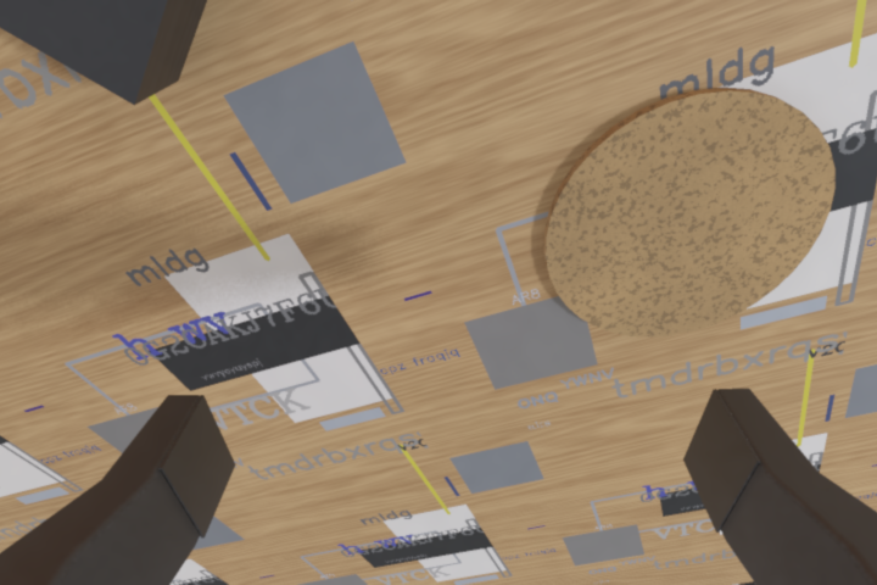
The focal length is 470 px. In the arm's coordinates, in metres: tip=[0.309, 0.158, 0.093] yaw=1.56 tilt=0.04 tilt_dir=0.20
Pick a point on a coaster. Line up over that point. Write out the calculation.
Coaster: at (688, 212)
Where the gripper would land: (454, 238)
Offset right in the picture ≈ 0.075 m
Offset up in the picture ≈ 0.011 m
Picture right, in the arm's axes = (cos(yaw), sin(yaw)) = (cos(1.56), sin(1.56)) = (0.011, 1.000)
Picture up, in the arm's axes = (-sin(yaw), cos(yaw)) = (-1.000, 0.011)
Move = offset right × picture right + offset up × picture up = 0.075 × (0.011, 1.000) + 0.011 × (-1.000, 0.011) = (-0.010, 0.075) m
Goal = tip + move = (0.309, 0.158) + (-0.010, 0.075) = (0.299, 0.233) m
Distance to move = √((-0.010)² + 0.075²) = 0.076 m
Lined up before the move (within 0.02 m)? 0.076 ≥ 0.02, so no
